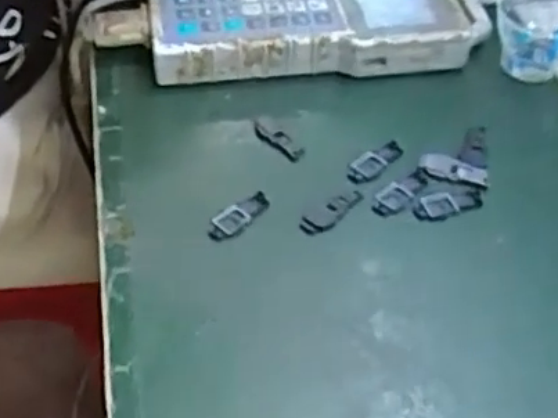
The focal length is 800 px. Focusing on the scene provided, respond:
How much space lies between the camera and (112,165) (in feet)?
1.505

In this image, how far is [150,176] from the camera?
455 mm

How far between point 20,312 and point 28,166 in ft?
0.569

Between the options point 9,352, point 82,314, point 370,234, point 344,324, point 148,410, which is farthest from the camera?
point 9,352

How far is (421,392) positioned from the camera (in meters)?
0.370

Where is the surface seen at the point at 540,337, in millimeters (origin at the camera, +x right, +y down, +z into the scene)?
(124, 61, 387)

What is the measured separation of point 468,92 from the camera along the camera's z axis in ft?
1.684

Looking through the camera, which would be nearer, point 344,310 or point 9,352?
point 344,310

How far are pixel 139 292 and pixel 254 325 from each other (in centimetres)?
6.1

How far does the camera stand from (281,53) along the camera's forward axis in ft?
1.656

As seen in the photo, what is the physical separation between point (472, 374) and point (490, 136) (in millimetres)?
167

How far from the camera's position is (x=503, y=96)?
51.9cm

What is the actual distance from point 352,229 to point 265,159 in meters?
0.069

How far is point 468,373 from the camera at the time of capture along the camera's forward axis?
1.235 ft

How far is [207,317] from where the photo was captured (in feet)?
1.291

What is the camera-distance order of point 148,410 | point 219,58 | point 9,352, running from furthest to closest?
point 9,352 → point 219,58 → point 148,410

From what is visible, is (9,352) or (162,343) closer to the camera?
(162,343)

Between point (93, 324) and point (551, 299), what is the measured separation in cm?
50.1

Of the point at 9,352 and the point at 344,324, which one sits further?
the point at 9,352

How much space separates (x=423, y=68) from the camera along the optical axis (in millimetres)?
518

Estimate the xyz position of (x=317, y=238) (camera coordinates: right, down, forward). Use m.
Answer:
(0.021, 0.016, 0.433)

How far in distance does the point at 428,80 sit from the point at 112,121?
0.202 metres

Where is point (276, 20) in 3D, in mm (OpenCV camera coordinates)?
(-2, -121, 514)
